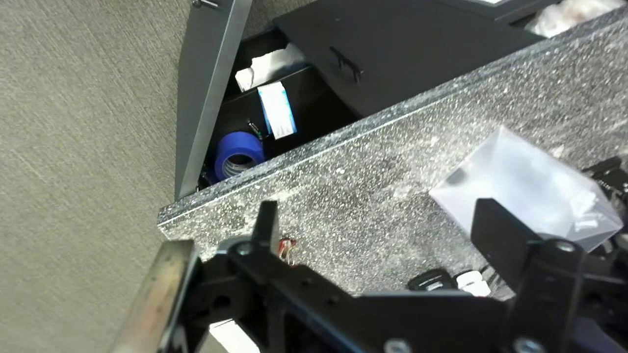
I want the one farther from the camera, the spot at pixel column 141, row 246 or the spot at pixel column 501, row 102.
the spot at pixel column 141, row 246
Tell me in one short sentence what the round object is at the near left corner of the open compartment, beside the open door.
It is a roll of blue tape.
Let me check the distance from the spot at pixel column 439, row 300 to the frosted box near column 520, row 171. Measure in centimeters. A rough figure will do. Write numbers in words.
fifty-three centimetres
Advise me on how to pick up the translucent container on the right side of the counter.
Grip it gently by its sides so the thin-looking walls don't bend or crack.
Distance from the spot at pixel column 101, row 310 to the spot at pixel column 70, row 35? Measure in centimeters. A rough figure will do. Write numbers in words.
one hundred twenty-five centimetres
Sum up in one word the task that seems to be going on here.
Tidying
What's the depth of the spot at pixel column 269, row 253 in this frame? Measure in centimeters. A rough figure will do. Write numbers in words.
eleven centimetres
